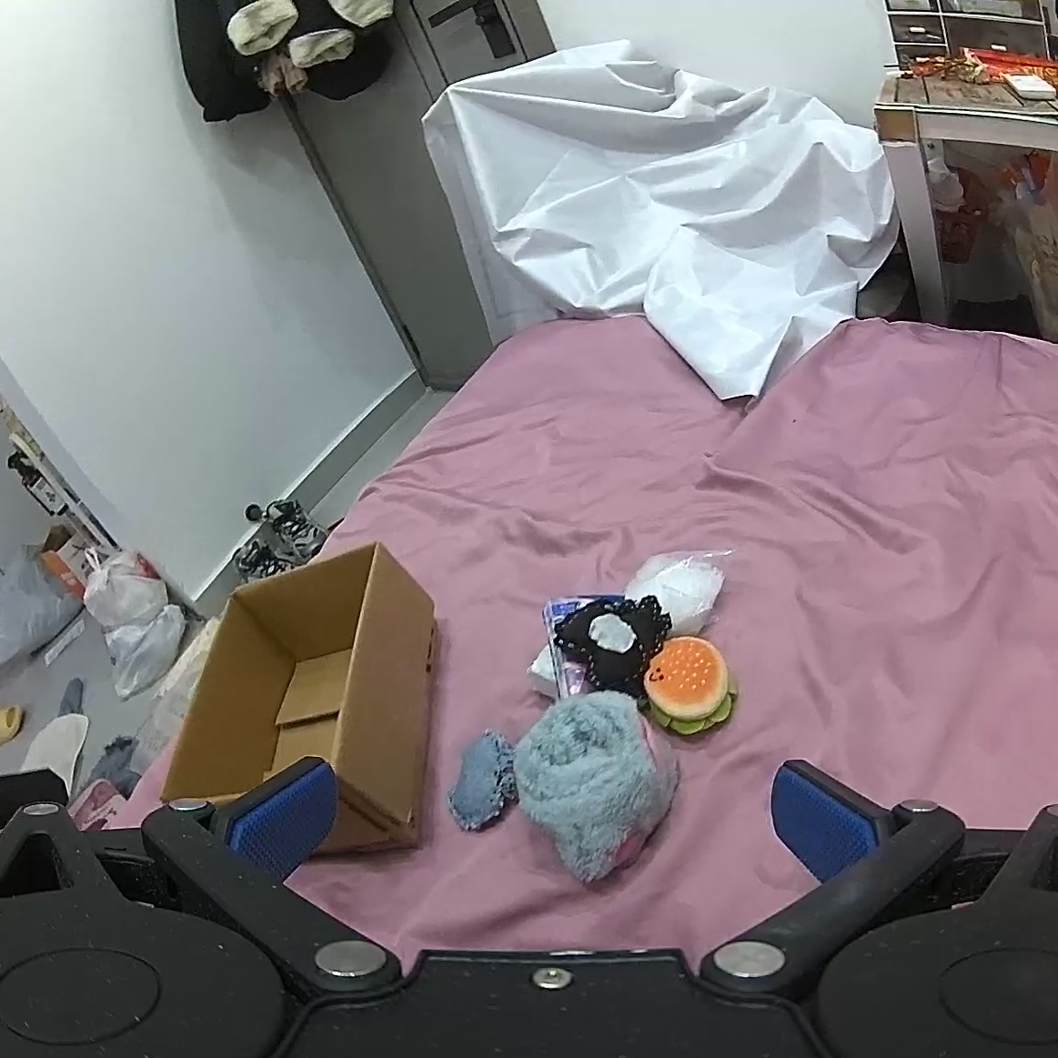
What's the grasp width for the fluffy grey-blue plush at pixel <590, 781>?
6.8 centimeters

What's the range from the camera to the cardboard box at pixel <317, 662>?
55.0 centimeters

For my lab report, what is the width of the black stitched toy at pixel <606, 667>?
5.7 centimeters

Quick check: how far is the sheet at pixel <980, 601> from the fluffy grey-blue plush at pixel <590, 781>?
25.8 centimeters

i need the depth for the fluffy grey-blue plush at pixel <590, 781>
32.1 centimeters

